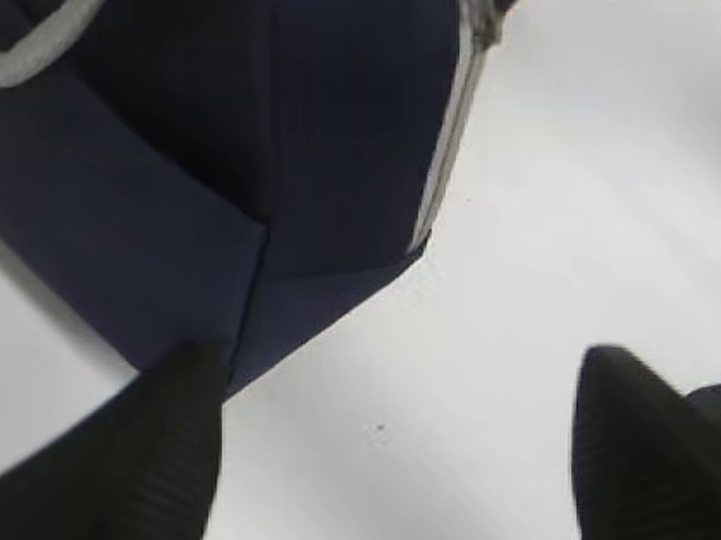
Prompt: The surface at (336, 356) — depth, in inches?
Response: 15.6 in.

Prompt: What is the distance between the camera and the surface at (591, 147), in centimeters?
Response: 48.7 cm.

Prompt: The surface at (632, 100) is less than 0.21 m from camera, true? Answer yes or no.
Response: No.

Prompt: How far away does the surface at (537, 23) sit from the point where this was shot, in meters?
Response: 0.507 m.

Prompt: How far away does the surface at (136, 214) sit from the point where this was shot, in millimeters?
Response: 270 mm.

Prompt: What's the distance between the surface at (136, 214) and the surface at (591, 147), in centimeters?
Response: 30.4 cm.

